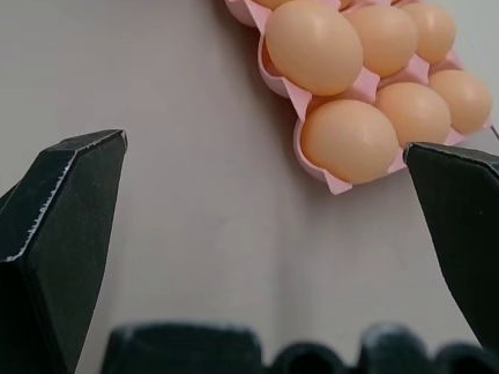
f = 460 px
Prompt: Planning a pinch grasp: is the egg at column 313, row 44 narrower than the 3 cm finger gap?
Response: nope

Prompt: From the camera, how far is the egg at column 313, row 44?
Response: 19.6 cm

